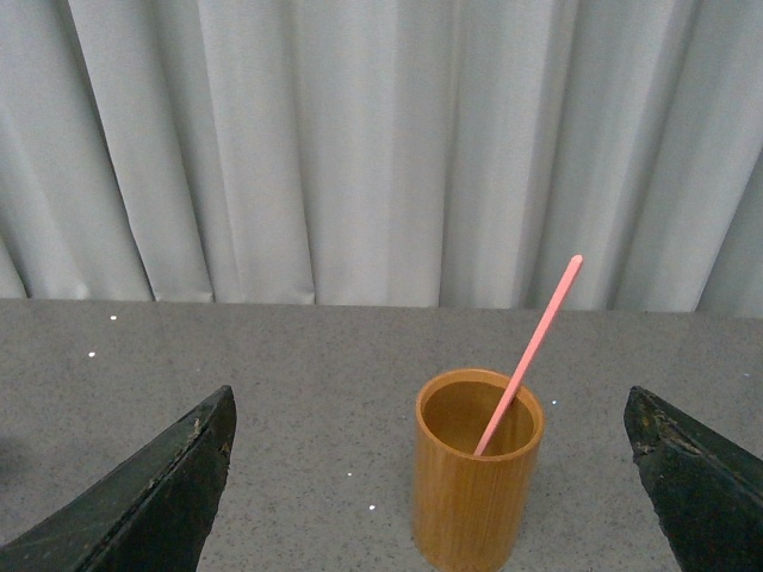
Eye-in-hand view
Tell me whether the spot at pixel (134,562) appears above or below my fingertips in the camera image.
below
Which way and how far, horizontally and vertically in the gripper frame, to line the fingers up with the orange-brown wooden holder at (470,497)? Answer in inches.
right 1.8, down 7.5
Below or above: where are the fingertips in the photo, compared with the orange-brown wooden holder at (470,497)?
above
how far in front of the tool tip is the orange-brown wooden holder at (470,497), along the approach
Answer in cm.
11.6
